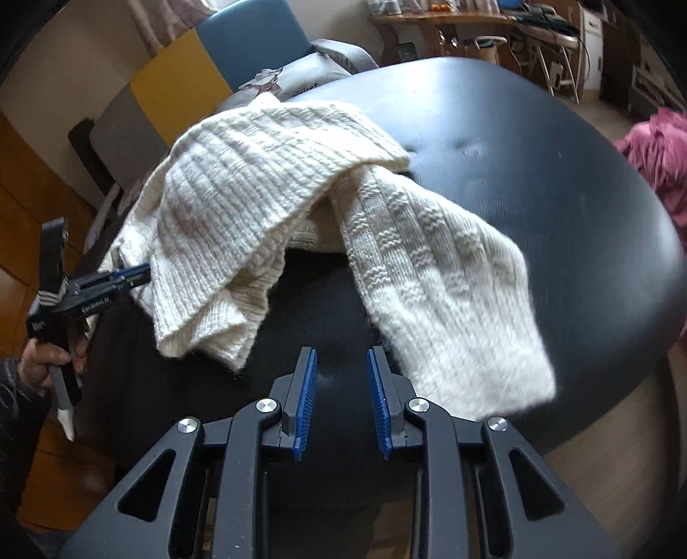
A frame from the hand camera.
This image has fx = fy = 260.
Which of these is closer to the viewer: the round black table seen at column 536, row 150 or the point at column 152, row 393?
The round black table seen at column 536, row 150
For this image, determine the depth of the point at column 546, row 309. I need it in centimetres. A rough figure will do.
~12 cm
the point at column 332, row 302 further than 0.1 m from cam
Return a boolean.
True
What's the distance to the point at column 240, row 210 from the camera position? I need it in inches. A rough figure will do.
~7 in
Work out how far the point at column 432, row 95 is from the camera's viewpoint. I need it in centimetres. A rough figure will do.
~24 cm
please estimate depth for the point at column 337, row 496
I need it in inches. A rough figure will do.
~4 in
